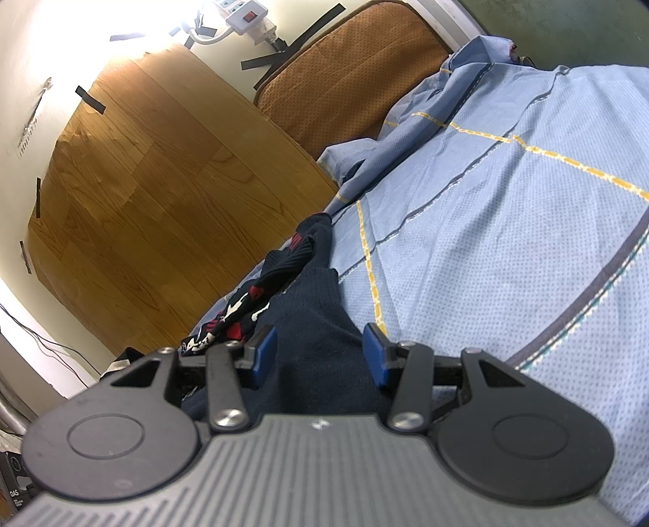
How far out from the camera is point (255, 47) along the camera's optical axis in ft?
1.433

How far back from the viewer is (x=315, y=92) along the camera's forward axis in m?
0.458

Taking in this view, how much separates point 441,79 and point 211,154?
0.418 metres

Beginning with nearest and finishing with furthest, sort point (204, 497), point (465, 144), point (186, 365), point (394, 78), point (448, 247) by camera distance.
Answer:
point (204, 497)
point (186, 365)
point (448, 247)
point (465, 144)
point (394, 78)

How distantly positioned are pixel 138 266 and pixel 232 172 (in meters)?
0.309

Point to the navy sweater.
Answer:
[321,324]

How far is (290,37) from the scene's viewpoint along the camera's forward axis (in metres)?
0.433

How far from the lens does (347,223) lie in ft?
1.143

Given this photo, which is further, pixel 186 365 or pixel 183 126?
pixel 183 126

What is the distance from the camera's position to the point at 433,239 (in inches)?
7.22

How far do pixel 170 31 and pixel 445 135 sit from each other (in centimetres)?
53.6

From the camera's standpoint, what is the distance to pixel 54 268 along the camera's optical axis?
1.970 ft

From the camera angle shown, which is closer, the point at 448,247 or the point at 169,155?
the point at 448,247

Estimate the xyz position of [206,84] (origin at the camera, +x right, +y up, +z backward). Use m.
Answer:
(-0.196, 0.316, -0.457)

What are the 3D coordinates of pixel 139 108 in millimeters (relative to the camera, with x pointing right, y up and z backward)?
(-343, 295, -466)

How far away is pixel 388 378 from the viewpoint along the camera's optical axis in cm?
8.9

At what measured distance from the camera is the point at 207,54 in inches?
17.33

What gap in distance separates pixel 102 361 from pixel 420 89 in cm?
106.3
